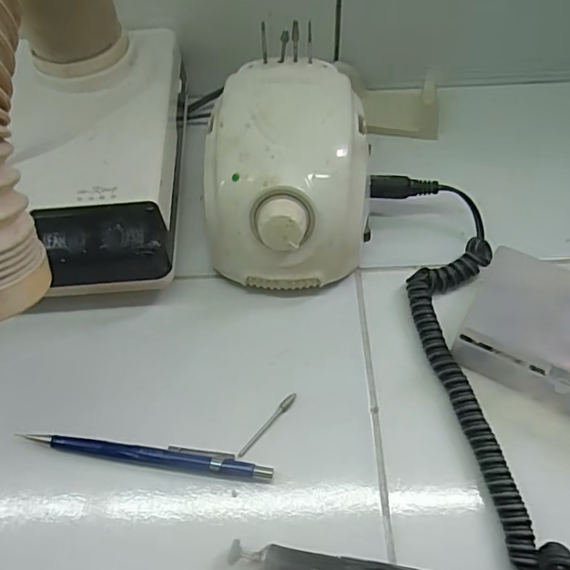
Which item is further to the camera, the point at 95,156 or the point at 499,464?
the point at 95,156

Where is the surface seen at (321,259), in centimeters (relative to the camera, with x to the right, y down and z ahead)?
(2.2, -1.6, 32.0)

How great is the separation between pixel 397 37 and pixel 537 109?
1.105ft

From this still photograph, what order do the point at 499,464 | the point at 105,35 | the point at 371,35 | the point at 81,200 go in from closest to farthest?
the point at 499,464
the point at 81,200
the point at 105,35
the point at 371,35

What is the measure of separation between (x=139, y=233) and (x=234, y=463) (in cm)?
13.6

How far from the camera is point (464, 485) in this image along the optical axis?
27.0cm

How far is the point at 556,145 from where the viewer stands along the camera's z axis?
52.5cm

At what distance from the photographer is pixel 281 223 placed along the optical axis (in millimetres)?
293

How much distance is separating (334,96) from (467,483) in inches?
9.16

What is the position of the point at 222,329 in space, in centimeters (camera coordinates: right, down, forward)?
(-3.8, 2.7, 32.7)

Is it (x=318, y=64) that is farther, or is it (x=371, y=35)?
(x=371, y=35)

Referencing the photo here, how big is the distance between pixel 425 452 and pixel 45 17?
1.057 feet

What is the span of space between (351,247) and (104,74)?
0.20 metres

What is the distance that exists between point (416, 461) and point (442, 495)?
0.068 feet

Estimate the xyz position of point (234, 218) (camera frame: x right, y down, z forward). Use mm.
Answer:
(-30, -39, 312)

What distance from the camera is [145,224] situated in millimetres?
300

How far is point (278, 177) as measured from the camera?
304 millimetres

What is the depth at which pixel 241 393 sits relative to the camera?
315mm

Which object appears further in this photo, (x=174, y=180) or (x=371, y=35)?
(x=371, y=35)

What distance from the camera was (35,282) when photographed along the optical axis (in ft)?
0.72

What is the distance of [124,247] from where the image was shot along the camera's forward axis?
302 millimetres

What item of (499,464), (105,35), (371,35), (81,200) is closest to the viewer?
(499,464)

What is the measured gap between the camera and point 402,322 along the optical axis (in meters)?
0.33
